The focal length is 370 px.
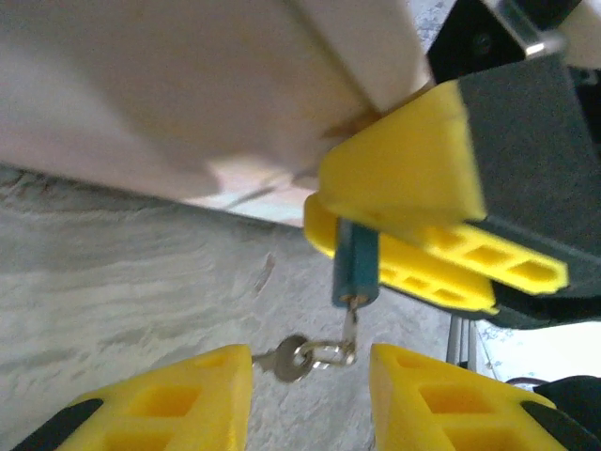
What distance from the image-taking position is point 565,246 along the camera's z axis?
2.76 inches

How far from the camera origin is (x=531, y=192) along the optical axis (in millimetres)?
72

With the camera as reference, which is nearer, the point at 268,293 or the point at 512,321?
the point at 512,321

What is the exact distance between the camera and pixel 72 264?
97mm

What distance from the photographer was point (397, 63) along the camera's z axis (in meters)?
0.075

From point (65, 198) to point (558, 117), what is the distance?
4.84 inches

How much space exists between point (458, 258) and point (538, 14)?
0.102 m

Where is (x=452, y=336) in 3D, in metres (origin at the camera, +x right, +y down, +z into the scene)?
(0.186, 0.140, 0.462)

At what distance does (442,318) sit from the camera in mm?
451

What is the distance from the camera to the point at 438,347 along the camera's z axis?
391 millimetres

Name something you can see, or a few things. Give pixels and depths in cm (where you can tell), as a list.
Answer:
- ring (331, 354)
- marble table (113, 263): 10.7 cm

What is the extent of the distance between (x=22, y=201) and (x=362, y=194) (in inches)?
3.32

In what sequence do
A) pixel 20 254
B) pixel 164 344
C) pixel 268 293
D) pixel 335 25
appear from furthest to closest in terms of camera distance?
1. pixel 268 293
2. pixel 164 344
3. pixel 20 254
4. pixel 335 25

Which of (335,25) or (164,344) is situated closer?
(335,25)

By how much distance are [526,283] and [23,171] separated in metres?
0.127

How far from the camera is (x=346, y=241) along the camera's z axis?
94mm

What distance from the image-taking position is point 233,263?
0.153 meters

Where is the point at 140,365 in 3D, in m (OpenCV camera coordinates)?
(-0.047, 0.040, 0.104)
